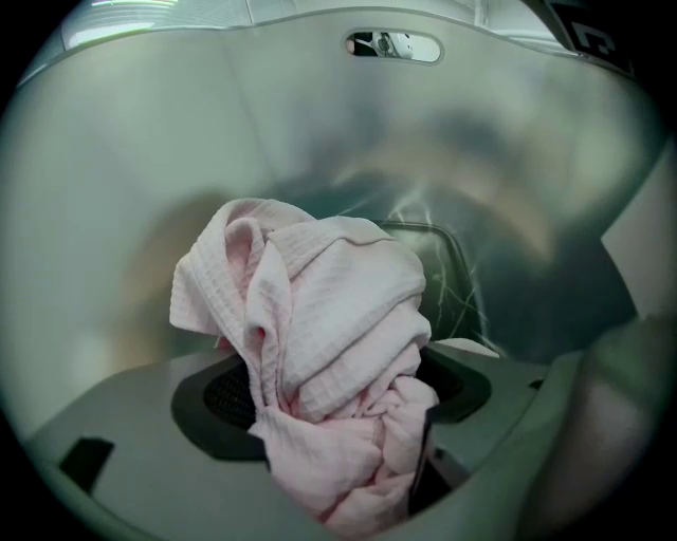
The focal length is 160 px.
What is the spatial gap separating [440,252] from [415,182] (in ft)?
0.40

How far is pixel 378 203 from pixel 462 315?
194 millimetres

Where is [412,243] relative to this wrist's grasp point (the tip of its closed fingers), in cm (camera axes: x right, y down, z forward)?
(8.9, -8.4, 8.9)

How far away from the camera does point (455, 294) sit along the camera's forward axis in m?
0.16

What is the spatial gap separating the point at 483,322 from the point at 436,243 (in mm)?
115

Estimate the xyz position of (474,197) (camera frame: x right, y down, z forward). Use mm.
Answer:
(213, -109, 194)

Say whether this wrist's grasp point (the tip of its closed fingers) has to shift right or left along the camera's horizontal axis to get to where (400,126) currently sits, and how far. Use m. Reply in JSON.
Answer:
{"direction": "right", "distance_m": 0.098}

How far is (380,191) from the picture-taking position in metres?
0.24

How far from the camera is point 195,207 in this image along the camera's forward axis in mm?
228

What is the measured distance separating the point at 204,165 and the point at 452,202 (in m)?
0.42

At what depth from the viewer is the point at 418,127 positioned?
208mm

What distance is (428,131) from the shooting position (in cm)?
20.7

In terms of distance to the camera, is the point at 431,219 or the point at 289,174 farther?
the point at 289,174

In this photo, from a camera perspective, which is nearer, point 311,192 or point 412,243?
point 412,243

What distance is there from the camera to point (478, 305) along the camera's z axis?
0.497ft

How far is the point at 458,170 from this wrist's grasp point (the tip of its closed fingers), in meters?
0.30

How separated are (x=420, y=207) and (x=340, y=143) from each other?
17.4 centimetres

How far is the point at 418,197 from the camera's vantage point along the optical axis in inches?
8.66

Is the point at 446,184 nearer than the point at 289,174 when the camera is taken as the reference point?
Yes

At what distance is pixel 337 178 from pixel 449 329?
0.27 metres

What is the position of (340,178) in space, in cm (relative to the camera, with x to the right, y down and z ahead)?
(0.2, -15.2, 25.2)

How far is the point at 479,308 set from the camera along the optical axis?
15.0cm

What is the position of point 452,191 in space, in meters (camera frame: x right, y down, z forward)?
(0.178, -0.118, 0.206)

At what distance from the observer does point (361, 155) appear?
0.24 m
